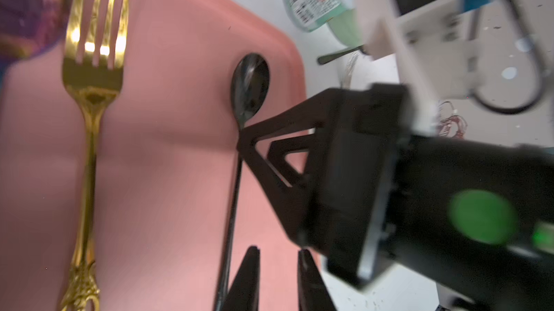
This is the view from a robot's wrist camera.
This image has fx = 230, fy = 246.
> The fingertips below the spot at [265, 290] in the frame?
No.
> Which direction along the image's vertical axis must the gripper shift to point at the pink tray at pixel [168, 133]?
Up in the wrist-cam view.
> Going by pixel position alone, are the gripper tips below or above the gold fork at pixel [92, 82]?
In the photo, the gripper tips are below the gold fork at pixel [92, 82].
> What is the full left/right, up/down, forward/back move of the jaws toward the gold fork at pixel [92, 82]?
Move the gripper 4.1 inches to the left, 1.9 inches up and 2.4 inches forward.
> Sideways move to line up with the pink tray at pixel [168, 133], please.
Looks like 2.9 inches to the left.
